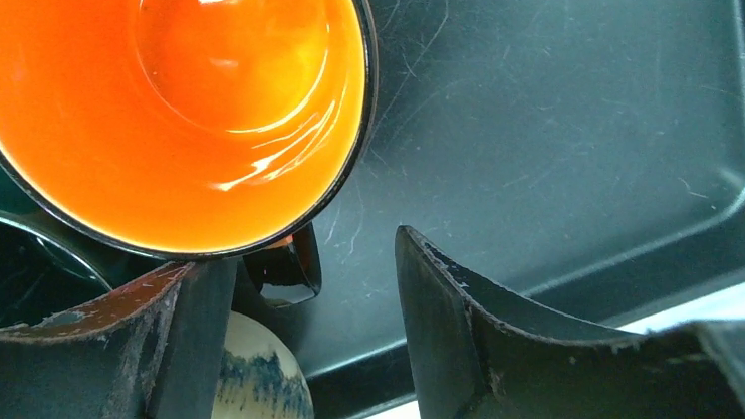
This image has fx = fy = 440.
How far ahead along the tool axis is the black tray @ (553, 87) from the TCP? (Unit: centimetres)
around 6.3 cm
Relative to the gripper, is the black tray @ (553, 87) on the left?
no
